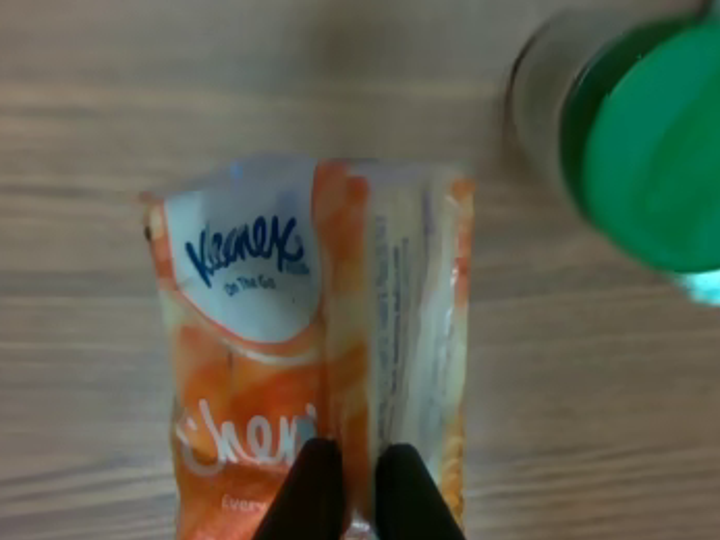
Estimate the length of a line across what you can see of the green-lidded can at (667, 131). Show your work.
Real size ≈ 6.3 cm
Endpoints: (662, 268), (672, 19)
Apparent size = √((672 - 662)² + (268 - 19)²) = 249 px
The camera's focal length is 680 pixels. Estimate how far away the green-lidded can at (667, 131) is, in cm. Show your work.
Distance from the camera = focal length · real size / apparent size = 680 · 6.3 / 249 = 17.2 cm
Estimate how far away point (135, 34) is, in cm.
23.2
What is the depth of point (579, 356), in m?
0.286
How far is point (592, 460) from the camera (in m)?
0.306
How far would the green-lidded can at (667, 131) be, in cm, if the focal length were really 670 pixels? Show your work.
Distance from the camera = focal length · real size / apparent size = 670 · 6.3 / 249 = 17.0 cm
